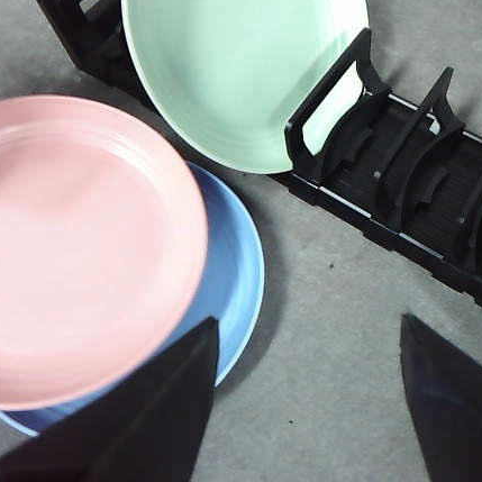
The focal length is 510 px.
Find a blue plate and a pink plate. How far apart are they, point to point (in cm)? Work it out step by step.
Blue plate: pixel (228, 296), depth ≈ 35.1 cm
Pink plate: pixel (74, 234), depth ≈ 32.3 cm
Offset across the image ≈ 10.3 cm
Depth offset = 35.1 - 32.3 = 2.8 cm
Total distance = sqrt(offset across the image^2 + depth offset^2) = sqrt(10.3^2 + 2.8^2) = 10.7 cm
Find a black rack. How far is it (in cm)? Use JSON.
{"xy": [453, 200], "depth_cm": 38.2}
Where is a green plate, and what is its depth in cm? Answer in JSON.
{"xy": [236, 26], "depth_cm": 36.1}
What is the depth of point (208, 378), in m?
0.111
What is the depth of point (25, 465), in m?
0.068
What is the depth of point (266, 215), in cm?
38.6
